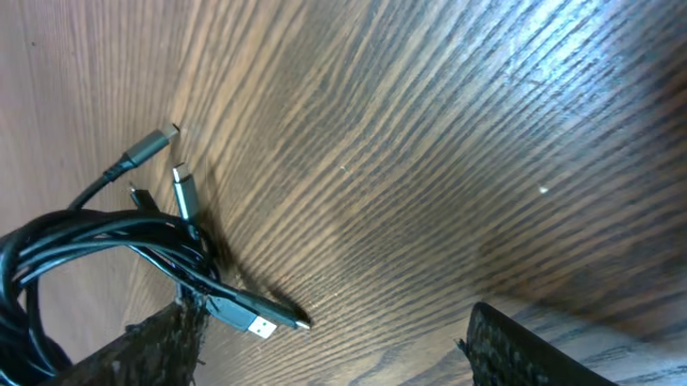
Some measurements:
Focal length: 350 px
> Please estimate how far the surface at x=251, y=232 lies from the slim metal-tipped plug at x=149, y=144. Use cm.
8.3 cm
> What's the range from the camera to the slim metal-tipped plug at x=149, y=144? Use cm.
20.0 cm
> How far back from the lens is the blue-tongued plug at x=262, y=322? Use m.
0.192 m
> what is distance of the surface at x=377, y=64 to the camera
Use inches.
4.1 in
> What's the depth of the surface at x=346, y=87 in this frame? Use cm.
11.3 cm
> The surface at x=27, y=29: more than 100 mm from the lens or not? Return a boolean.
true
